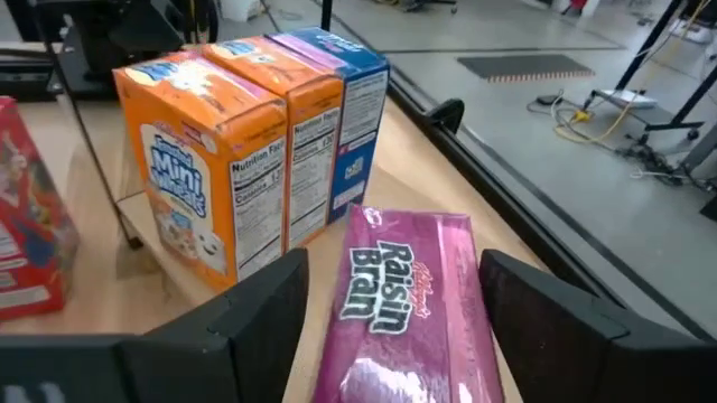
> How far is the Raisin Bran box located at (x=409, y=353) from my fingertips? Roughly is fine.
3 cm
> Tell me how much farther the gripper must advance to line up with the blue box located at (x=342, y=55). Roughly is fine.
14 cm
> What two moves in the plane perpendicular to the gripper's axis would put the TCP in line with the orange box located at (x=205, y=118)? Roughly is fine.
8 cm to the left, 4 cm up
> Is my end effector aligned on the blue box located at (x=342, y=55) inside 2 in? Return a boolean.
False
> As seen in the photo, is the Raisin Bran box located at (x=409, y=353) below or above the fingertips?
Below
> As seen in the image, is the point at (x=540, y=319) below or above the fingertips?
Below
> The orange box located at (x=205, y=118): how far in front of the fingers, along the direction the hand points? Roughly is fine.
6 cm
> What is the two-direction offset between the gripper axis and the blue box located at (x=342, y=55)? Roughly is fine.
2 cm to the left, 6 cm up
